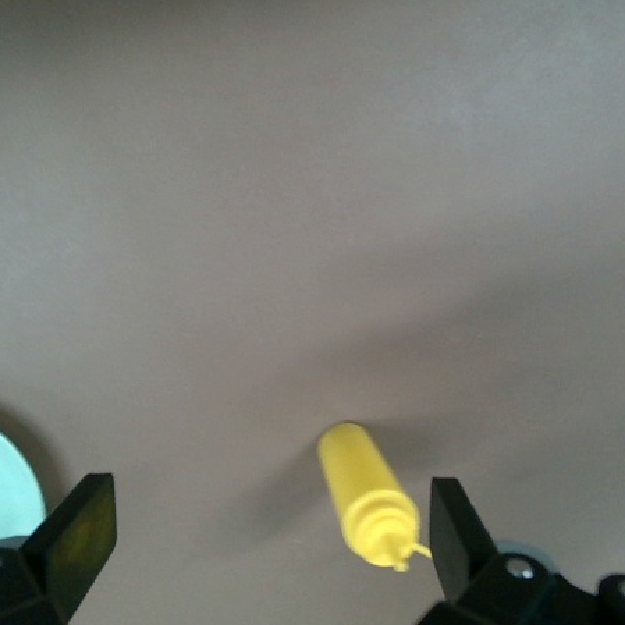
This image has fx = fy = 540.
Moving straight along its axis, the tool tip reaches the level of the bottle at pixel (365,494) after 17.0 cm.
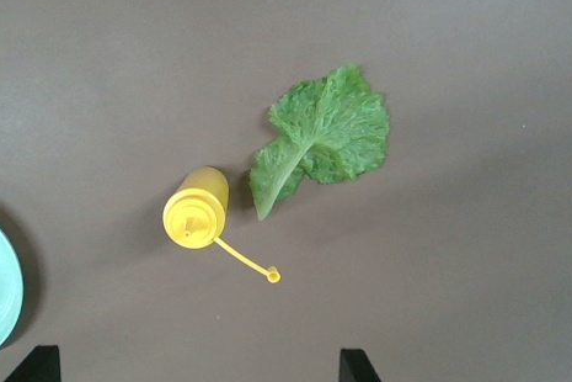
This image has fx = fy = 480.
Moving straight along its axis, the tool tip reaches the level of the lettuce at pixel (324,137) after 31.6 cm.
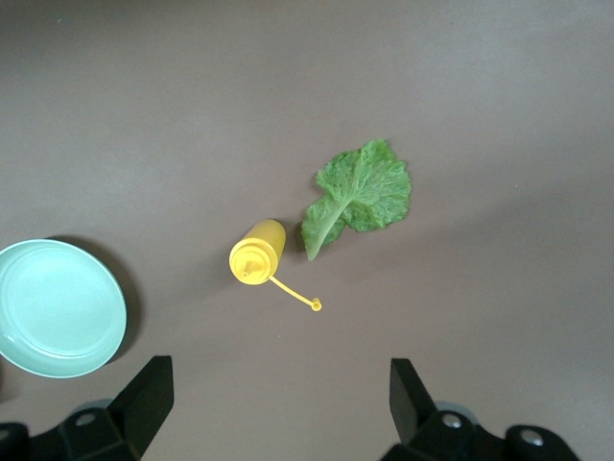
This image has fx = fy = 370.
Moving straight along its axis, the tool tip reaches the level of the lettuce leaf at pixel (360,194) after 31.5 cm.
